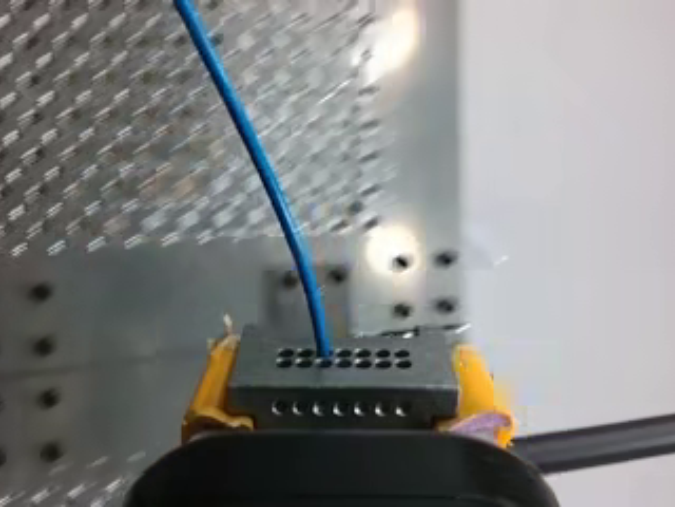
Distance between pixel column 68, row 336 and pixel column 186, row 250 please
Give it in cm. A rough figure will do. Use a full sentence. Pixel column 68, row 336 and pixel column 186, row 250 sit about 8 centimetres from each other.
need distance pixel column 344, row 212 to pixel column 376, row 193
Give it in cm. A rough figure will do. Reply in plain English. Straight-line distance, pixel column 344, row 212 to pixel column 376, row 193: 2 centimetres.
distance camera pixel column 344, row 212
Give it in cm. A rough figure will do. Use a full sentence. The camera is separated from pixel column 344, row 212 by 39 centimetres.
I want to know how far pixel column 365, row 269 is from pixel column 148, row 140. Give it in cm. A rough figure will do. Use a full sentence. Measured point to point, pixel column 365, row 269 and pixel column 148, row 140 are 15 centimetres apart.
